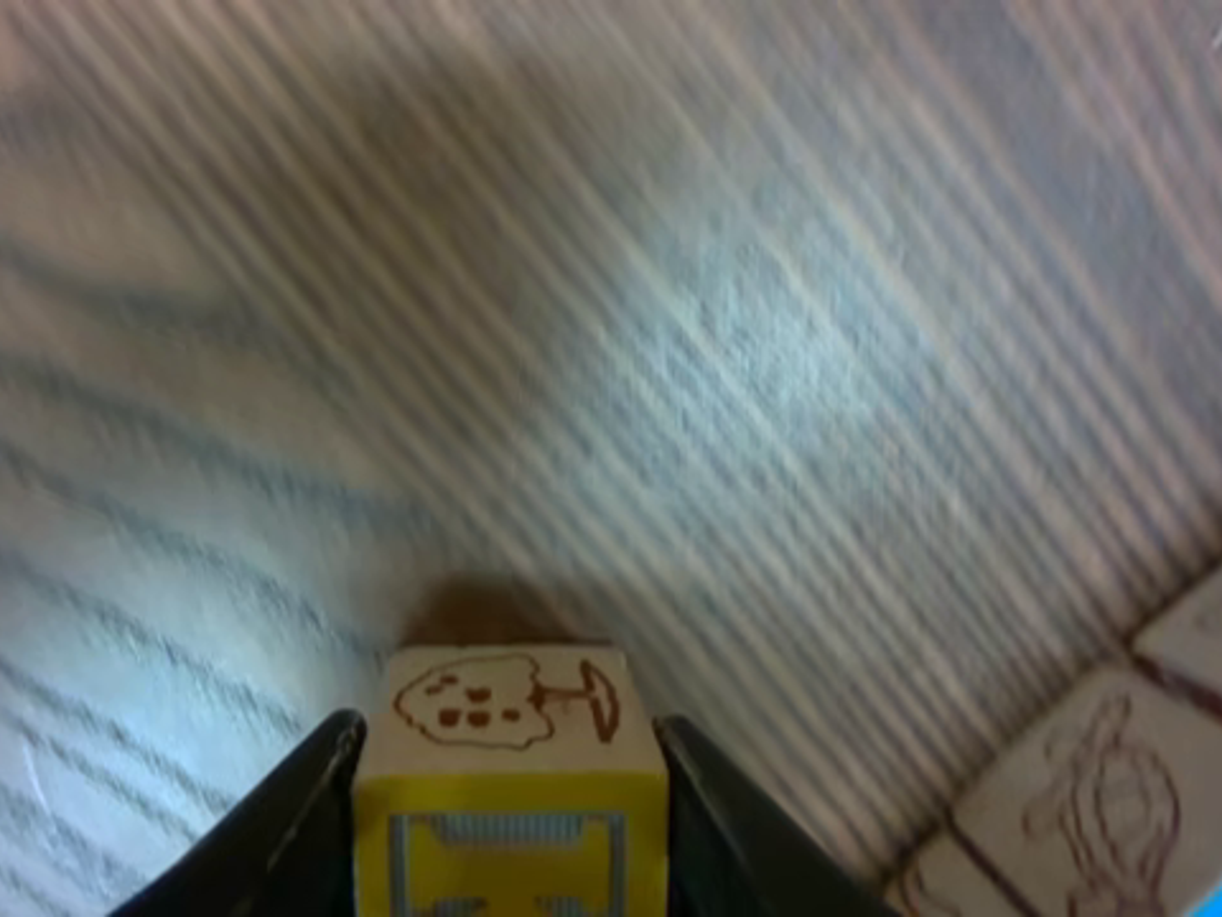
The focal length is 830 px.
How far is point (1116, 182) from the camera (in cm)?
9.9
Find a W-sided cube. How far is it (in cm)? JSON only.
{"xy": [507, 780], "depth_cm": 7.8}
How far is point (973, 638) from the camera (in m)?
0.107
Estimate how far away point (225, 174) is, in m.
0.097
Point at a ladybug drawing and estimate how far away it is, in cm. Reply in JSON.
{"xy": [1108, 801], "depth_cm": 9.5}
